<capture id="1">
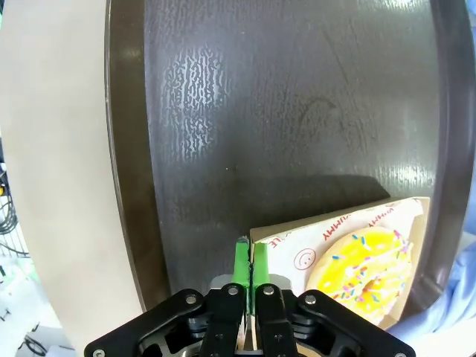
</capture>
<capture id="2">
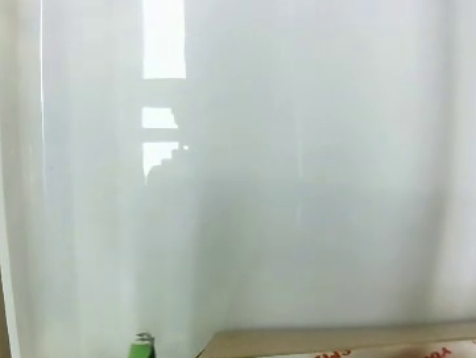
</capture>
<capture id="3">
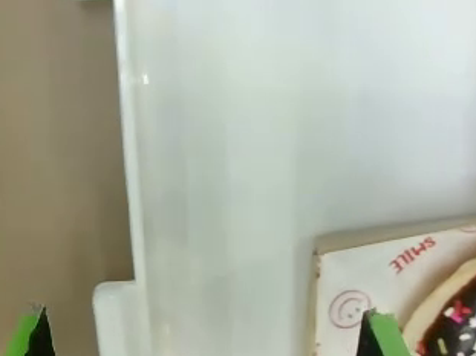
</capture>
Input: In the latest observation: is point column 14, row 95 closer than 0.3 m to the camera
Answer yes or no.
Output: yes
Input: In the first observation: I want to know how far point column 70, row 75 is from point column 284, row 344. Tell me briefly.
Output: Straight line: 0.420 m.
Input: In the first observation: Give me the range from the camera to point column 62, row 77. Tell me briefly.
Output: 0.321 m or so.
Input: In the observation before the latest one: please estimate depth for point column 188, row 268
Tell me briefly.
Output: 0.155 m.
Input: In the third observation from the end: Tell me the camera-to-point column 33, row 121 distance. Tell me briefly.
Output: The camera is 0.330 m from point column 33, row 121.
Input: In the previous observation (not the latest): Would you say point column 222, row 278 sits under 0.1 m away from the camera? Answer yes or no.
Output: no
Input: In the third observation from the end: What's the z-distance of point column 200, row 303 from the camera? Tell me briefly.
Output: Close to 0.094 m.
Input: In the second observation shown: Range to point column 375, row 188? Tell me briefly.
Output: Its depth is about 0.158 m.
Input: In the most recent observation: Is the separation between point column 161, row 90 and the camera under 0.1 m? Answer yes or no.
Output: no
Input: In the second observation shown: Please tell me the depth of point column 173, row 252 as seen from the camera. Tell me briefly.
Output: Its depth is about 0.154 m.
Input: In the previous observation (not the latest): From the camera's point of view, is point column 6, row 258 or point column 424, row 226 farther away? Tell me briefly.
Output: Farther: point column 424, row 226
